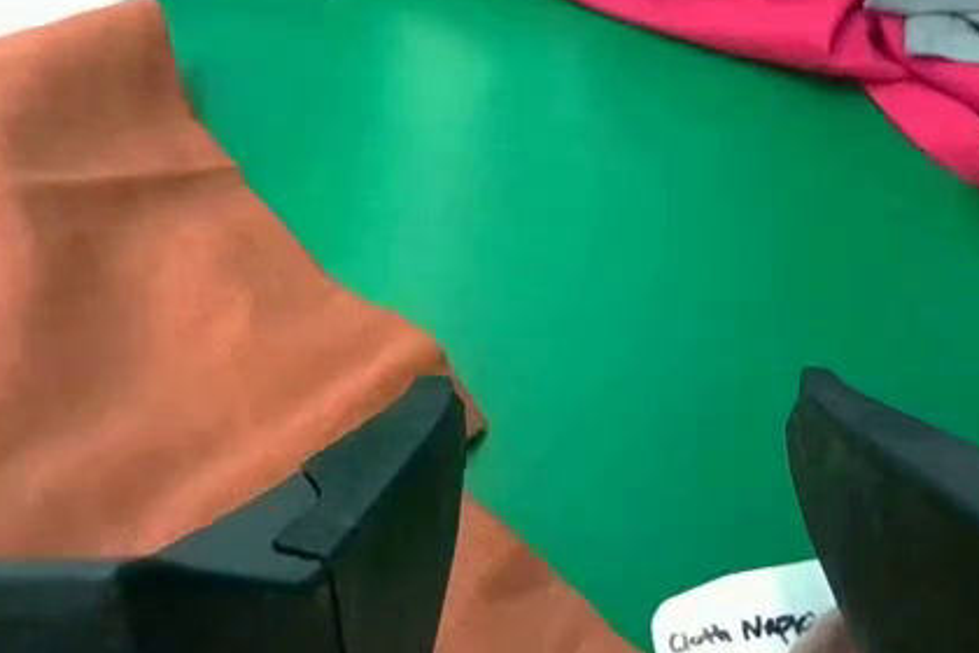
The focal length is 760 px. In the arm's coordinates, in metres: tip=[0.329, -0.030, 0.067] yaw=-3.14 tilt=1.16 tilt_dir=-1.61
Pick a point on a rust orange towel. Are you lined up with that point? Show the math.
Rust orange towel: pixel (59, 250)
Spot straight below the gripper: (578, 599)
Offset right in the image ≈ -0.126 m
Offset up in the image ≈ 0.068 m
Image right, in the arm's axes = (cos(yaw), sin(yaw)) = (cos(-3.14), sin(-3.14)) = (-1.000, -0.002)
Image up, in the arm's axes = (-sin(yaw), cos(yaw)) = (0.002, -1.000)
Move = offset right × image right + offset up × image up = -0.126 × (-1.000, -0.002) + 0.068 × (0.002, -1.000) = (0.126, -0.068) m
Goal = tip + move = (0.329, -0.030) + (0.126, -0.068) = (0.455, -0.098) m
Length of the move = √(0.126² + (-0.068)²) = 0.143 m
Lined up (within 0.02 m)? 0.143 ≥ 0.02, so no
